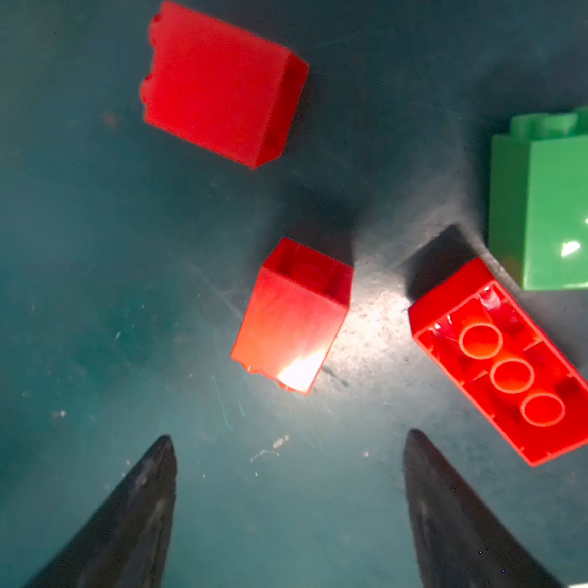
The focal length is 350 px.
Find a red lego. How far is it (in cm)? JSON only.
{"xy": [473, 329], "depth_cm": 11.8}
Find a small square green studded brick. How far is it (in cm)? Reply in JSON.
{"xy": [587, 168], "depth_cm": 8.6}
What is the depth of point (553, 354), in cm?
11.1
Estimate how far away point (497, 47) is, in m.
0.108
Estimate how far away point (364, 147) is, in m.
0.126
